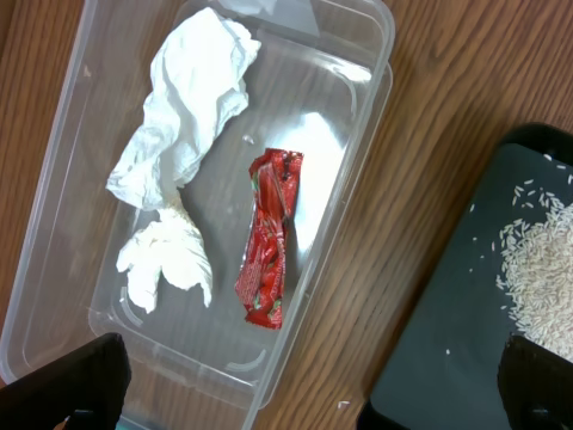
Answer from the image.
Of the surface at (92, 37) and the surface at (338, 169), the one farther from the camera is the surface at (338, 169).
Straight-line distance, the surface at (534, 159) to the surface at (450, 289): 12 cm.
From the viewpoint of this photo, the surface at (450, 289) is 30 cm away.
The surface at (135, 78) appears at a camera distance of 30 cm.
The depth at the surface at (534, 159) is 28 cm.
The distance between the lens and the surface at (433, 105) is 30 cm.
The estimated depth of the surface at (278, 247) from the camera is 29 cm.
The segment joining the surface at (338, 169) and the surface at (92, 37) has a length of 19 cm.
